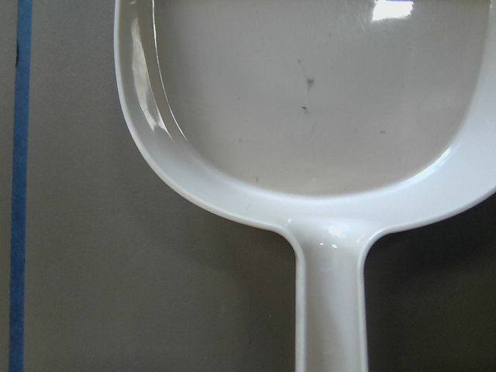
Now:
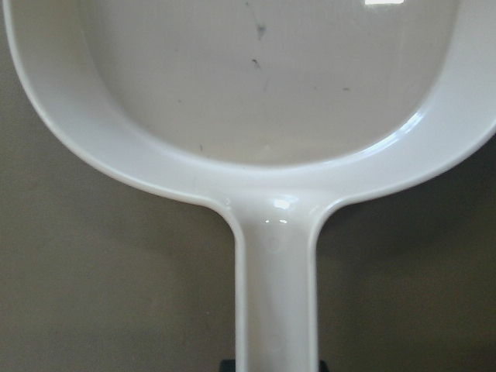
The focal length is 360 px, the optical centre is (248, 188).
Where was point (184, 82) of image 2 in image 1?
[242, 117]
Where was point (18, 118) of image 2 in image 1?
[103, 154]
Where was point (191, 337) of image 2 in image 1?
[256, 338]
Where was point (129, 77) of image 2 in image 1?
[197, 115]
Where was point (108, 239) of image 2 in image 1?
[181, 254]
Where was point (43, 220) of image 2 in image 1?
[126, 240]
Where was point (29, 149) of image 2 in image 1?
[112, 180]
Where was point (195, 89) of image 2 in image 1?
[252, 123]
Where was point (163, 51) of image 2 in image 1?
[224, 92]
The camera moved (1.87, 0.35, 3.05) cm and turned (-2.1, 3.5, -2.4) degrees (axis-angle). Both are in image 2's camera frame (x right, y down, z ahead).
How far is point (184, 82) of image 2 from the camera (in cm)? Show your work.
In image 1: (242, 117)
Lens distortion: small
Corrected for the turn = (242, 117) rotated by (2.1, -3.5, 2.4) degrees = (223, 102)
Disparity in x = 223 - 184 = 39 px
Pixels from centre = 223 - 248 = -25 px
Depth = (focal length · move right - pixels from centre · move ahead) / disparity = (360 · 1.87 - (-25) · 3.05) / 39 = (673.2 - (-76.25)) / 39 = 749.45 / 39 = 19.2 cm
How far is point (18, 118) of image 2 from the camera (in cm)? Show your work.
In image 1: (103, 154)
Lens distortion: small
Corrected for the turn = (103, 154) rotated by (2.1, -3.5, 2.4) degrees = (78, 133)
Disparity in x = 78 - 18 = 60 px
Pixels from centre = 78 - 248 = -170 px
Depth = (focal length · move right - pixels from centre · move ahead) / disparity = (360 · 1.87 - (-170) · 3.05) / 60 = (673.2 - (-518.5)) / 60 = 1191.7 / 60 = 19.9 cm
